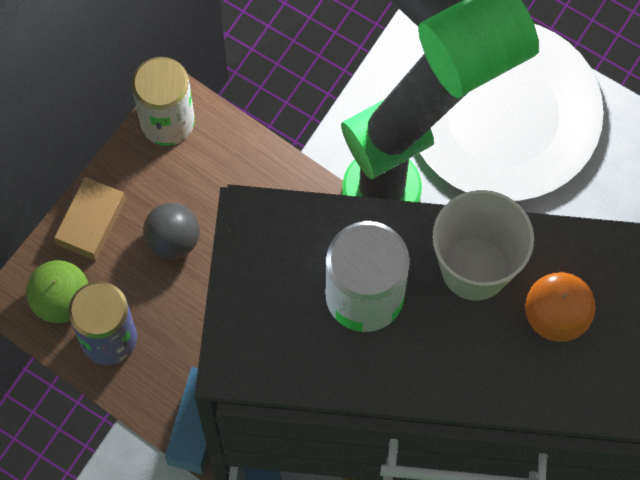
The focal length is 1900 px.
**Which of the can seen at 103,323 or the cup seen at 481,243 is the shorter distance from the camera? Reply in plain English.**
The cup is closest.

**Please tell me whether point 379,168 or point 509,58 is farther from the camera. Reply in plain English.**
Point 379,168 is the farther one.

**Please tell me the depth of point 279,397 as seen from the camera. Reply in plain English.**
I'd estimate 1.76m.

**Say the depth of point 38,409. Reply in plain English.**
Around 2.99m.

